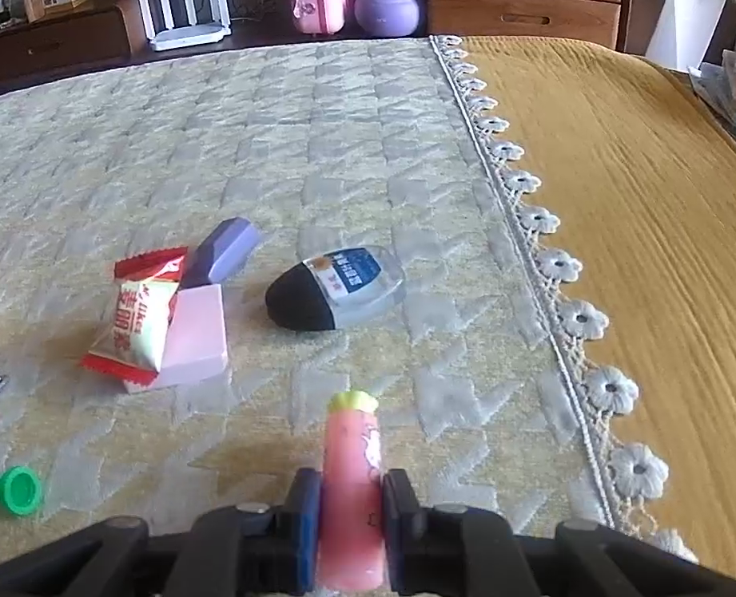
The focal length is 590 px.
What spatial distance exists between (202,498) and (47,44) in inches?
71.55

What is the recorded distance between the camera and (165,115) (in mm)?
399

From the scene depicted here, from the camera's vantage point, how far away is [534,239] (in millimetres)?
266

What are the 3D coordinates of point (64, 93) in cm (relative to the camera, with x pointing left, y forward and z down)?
(26.2, 45.0, -18.3)

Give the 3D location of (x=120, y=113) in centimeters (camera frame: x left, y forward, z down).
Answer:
(18.8, 41.3, -14.4)

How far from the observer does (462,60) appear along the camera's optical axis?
17.75 inches

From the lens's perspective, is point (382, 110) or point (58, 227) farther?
point (382, 110)

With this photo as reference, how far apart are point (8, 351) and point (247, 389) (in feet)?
0.39

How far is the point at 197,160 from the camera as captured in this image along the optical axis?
0.34 m

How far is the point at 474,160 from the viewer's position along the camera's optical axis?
1.067 feet

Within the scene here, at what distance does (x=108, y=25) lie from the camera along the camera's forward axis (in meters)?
1.47

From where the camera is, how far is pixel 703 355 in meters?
0.21

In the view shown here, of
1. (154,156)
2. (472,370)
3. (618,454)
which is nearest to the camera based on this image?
(618,454)

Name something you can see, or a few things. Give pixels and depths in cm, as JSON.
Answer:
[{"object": "yellow mat", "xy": [726, 294], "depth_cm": 23.8}, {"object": "pink block", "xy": [199, 338], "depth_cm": 21.3}, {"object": "small green cap", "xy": [15, 490], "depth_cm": 16.8}]

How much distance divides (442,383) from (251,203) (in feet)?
0.49

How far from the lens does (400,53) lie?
46.5 cm

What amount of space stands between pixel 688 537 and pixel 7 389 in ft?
0.85

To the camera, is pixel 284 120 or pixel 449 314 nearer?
pixel 449 314
